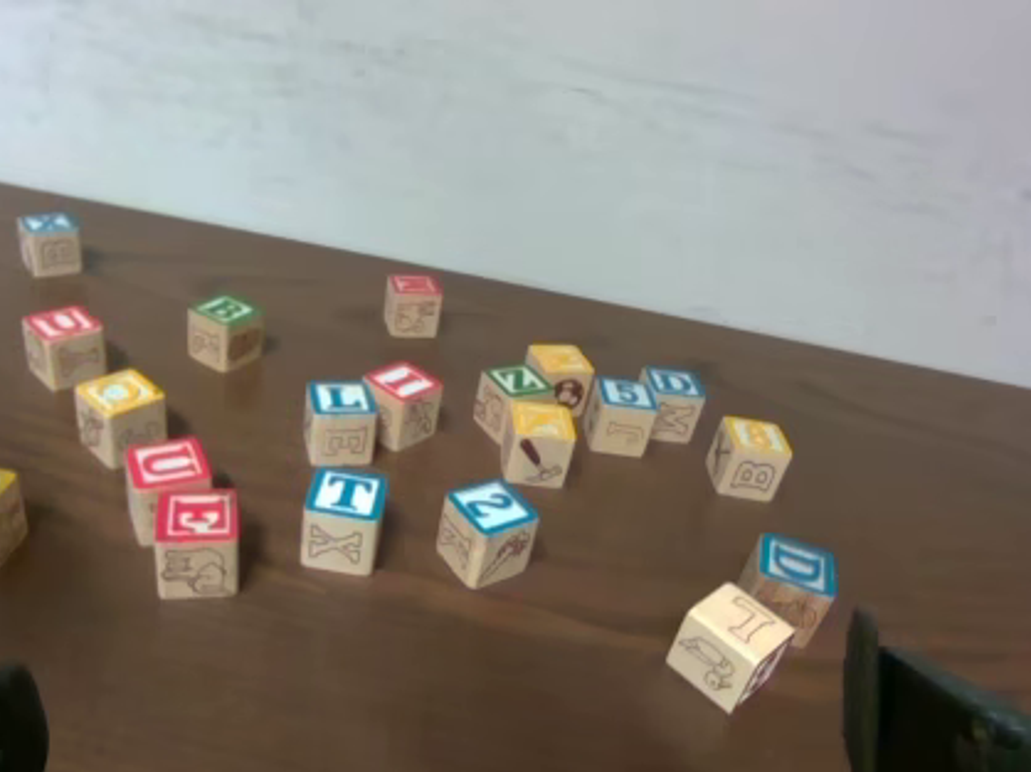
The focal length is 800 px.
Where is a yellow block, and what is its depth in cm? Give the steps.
Pixel: (117, 393)
Edge pixels: (87, 401), (151, 383)
Size in pixels = √((151 − 87)² + (401 − 383)²) = 66 px
True size ≈ 2.8 cm
Depth = focal length × true size ÷ size in pixels = 800 × 2.8 ÷ 66 = 33.9 cm
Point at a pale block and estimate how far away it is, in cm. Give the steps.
Pixel: (341, 514)
Edge pixels: (334, 571), (349, 472)
Size in pixels = √((349 − 334)² + (571 − 472)²) = 100 px
True size ≈ 4.1 cm
Depth = focal length × true size ÷ size in pixels = 800 × 4.1 ÷ 100 = 32.8 cm
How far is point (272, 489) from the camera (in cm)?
36.5
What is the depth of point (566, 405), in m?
0.436
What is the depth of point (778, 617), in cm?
29.5
